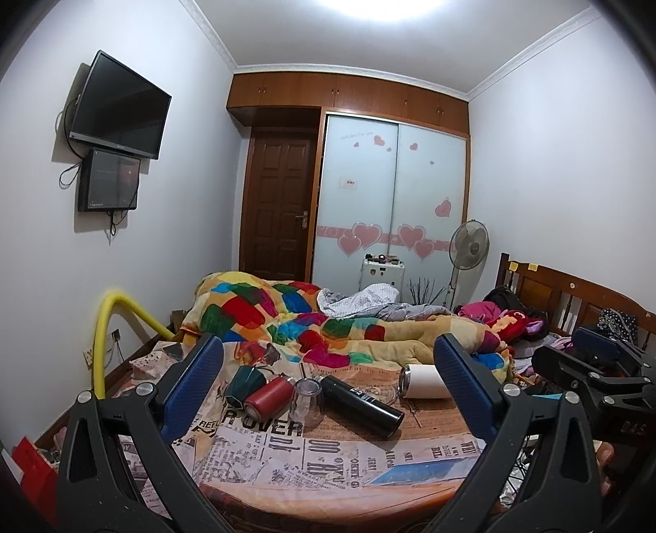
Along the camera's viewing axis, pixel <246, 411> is 43.3 cm out.
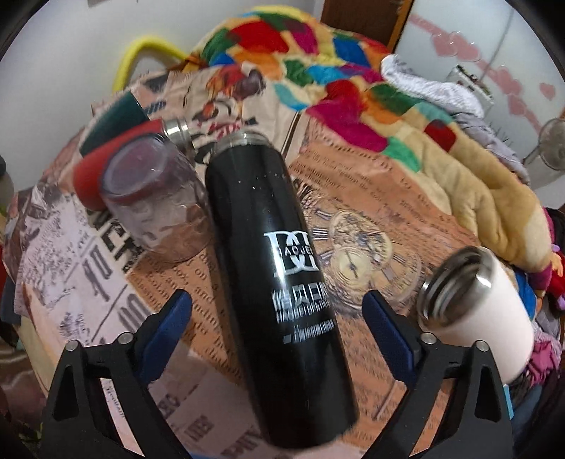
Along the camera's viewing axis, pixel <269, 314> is 10.1 cm out.
